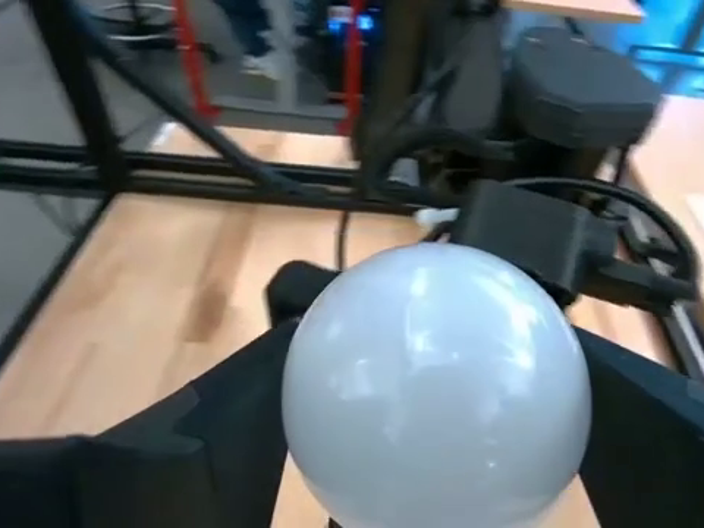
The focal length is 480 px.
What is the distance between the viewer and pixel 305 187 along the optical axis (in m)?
0.71

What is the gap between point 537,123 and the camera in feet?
0.64

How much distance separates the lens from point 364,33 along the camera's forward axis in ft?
7.29

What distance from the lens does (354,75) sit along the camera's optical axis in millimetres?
2268

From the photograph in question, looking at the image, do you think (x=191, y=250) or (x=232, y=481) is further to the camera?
(x=191, y=250)

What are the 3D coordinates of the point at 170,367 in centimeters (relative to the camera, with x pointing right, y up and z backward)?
(-18.8, -10.8, -52.0)

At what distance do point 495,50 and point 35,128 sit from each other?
2468 mm

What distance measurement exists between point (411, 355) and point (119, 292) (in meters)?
0.58

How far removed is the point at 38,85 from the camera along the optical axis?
2.47 metres

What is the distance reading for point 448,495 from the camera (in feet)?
0.25

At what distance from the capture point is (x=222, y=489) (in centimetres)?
6.7

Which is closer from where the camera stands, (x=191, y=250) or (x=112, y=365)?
(x=112, y=365)

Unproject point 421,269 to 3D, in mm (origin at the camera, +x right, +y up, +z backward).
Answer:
(13, -1, -88)

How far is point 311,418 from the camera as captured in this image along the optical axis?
0.08 m

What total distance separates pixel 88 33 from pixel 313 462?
60.3cm

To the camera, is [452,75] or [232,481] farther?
[452,75]

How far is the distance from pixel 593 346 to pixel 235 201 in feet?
2.19

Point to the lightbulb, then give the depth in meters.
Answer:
(431, 385), 0.076 meters
